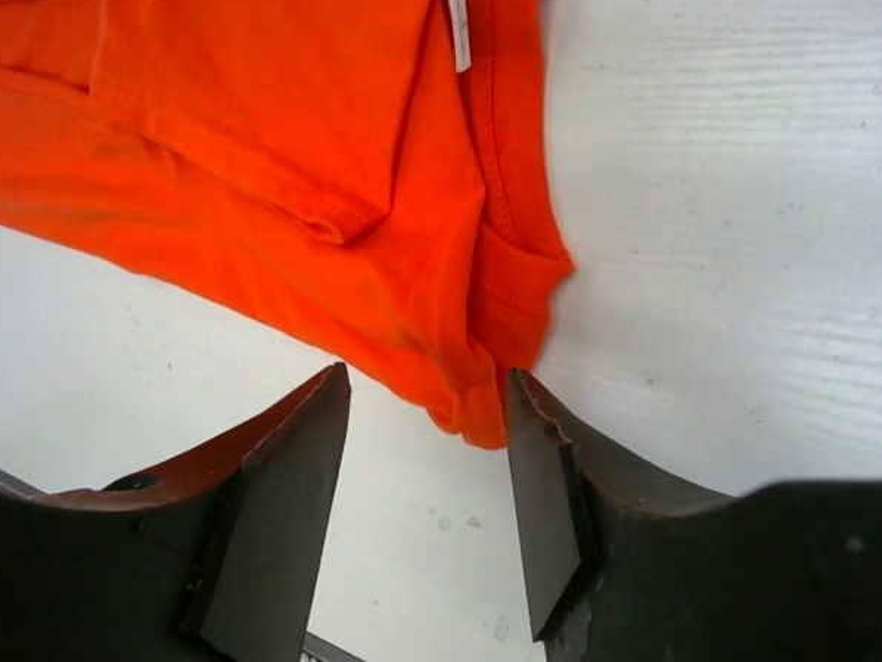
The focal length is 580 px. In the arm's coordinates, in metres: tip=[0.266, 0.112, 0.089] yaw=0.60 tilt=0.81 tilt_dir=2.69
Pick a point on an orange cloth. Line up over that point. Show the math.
Orange cloth: pixel (254, 130)
Spot straight below the gripper: (515, 331)
Error right in the picture ≈ -0.116 m
Error up in the picture ≈ 0.072 m
Picture right, in the arm's axes = (cos(yaw), sin(yaw)) = (cos(0.60), sin(0.60)) = (0.825, 0.565)
Picture up, in the arm's axes = (-sin(yaw), cos(yaw)) = (-0.565, 0.825)
Move = error right × picture right + error up × picture up = -0.116 × (0.825, 0.565) + 0.072 × (-0.565, 0.825) = (-0.136, -0.006) m
New position = tip + move = (0.266, 0.112) + (-0.136, -0.006) = (0.130, 0.106) m
Distance to move = √((-0.136)² + (-0.006)²) = 0.136 m
Lined up to begin with (within 0.02 m)? 0.136 ≥ 0.02, so no
